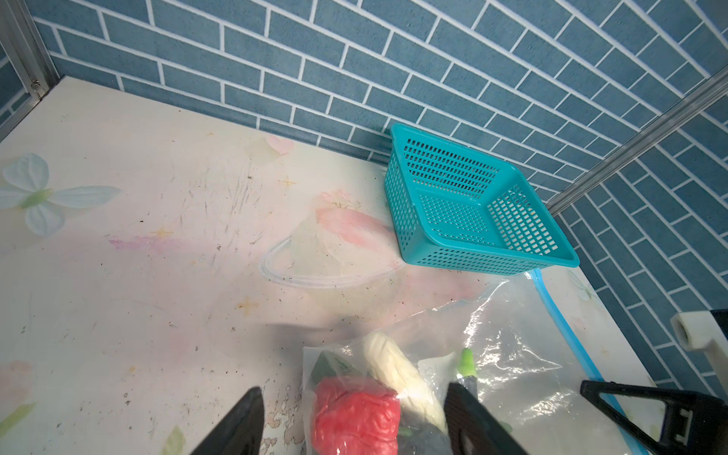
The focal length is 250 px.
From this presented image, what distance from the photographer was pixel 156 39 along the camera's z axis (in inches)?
15.37

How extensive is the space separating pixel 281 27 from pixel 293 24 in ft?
0.065

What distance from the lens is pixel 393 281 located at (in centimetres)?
41.6

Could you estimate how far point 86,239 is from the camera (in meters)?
0.286

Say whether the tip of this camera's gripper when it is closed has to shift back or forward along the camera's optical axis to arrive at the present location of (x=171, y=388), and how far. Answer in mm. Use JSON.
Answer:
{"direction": "forward", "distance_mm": 152}

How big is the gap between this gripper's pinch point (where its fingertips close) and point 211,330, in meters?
0.249

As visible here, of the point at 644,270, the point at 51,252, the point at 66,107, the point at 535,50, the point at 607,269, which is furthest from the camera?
the point at 607,269

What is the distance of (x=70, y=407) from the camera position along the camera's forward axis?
215 millimetres

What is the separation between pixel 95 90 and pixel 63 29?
2.93 inches

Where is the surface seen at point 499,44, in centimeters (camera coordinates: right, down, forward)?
(25.5, -33.4, 44.6)

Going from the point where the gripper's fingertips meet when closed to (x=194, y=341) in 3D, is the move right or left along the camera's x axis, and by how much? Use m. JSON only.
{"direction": "left", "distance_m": 0.170}

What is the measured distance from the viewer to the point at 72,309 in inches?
9.82

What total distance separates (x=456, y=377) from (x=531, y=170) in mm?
636

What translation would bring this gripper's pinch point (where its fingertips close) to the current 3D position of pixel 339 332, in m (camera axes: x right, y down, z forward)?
(-0.018, 0.053, 0.243)

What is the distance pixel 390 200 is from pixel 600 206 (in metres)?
0.666

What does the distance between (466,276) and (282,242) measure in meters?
0.349

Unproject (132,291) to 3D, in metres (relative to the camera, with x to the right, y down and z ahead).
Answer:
(-0.240, 0.042, 0.276)

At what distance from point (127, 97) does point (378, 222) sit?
454mm

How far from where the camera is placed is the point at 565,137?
62.6 cm

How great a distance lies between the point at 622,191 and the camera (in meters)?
0.682

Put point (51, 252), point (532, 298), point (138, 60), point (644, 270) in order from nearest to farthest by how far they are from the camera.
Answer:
point (51, 252) → point (138, 60) → point (532, 298) → point (644, 270)

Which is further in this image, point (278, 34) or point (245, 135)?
point (245, 135)

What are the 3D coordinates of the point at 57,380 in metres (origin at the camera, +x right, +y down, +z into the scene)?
(-0.258, 0.106, 0.221)

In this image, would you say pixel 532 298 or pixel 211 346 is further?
pixel 532 298

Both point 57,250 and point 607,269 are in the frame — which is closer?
point 57,250

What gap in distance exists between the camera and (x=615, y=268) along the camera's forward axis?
67.9cm

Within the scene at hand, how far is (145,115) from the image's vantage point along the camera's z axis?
1.332ft
